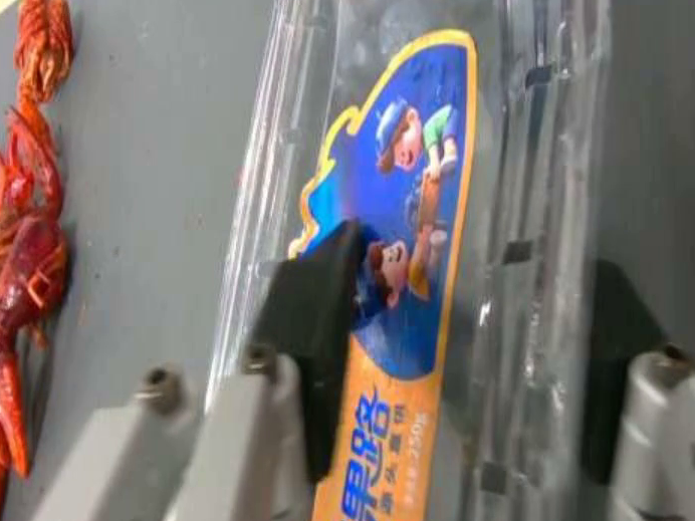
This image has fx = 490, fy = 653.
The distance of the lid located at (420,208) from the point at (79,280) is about 22.3 cm.
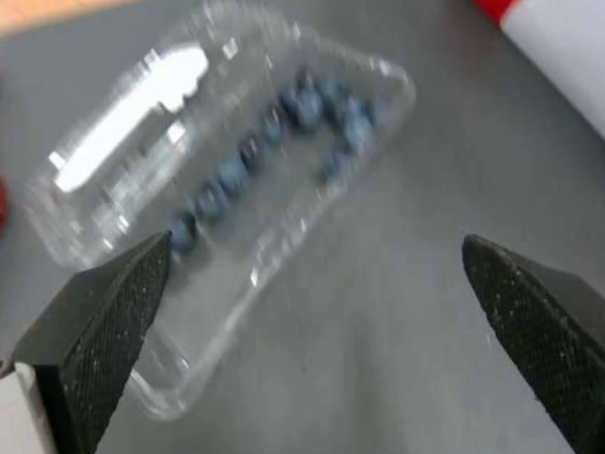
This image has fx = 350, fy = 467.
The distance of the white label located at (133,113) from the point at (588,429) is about 26.6 cm.
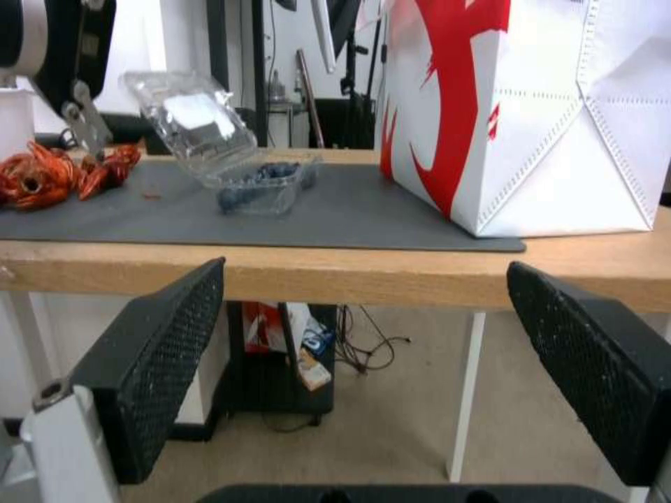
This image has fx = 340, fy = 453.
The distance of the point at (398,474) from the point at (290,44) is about 245.4 cm.
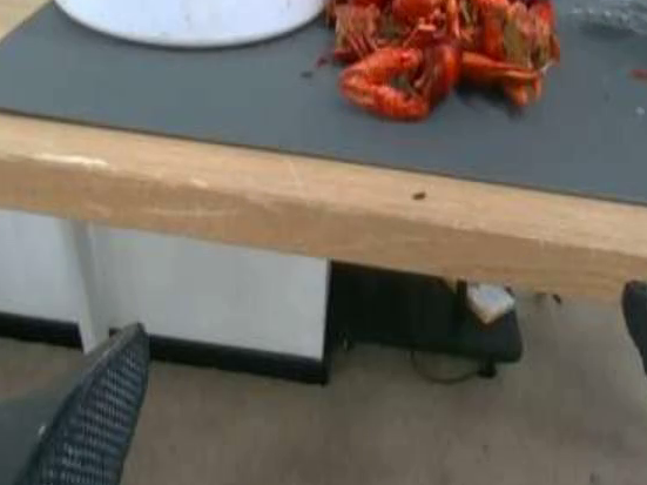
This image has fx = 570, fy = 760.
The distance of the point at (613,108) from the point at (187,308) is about 98.6 cm.
